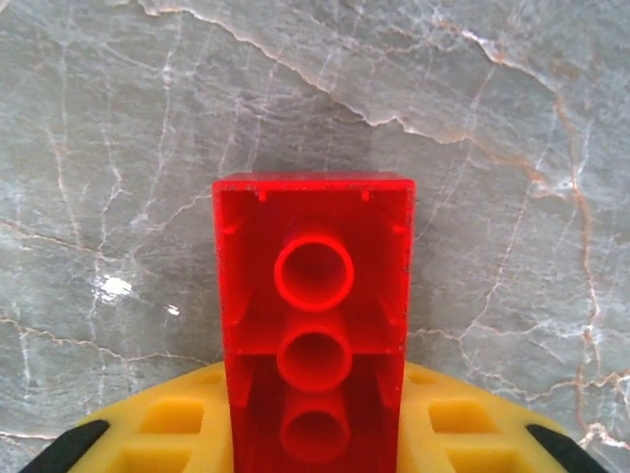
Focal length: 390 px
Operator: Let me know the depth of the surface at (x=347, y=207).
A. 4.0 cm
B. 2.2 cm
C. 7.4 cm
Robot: C. 7.4 cm
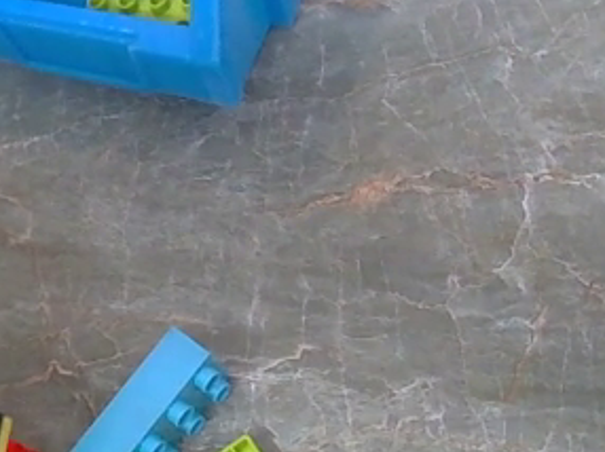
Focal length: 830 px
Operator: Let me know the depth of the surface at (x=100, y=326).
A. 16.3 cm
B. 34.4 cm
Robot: B. 34.4 cm
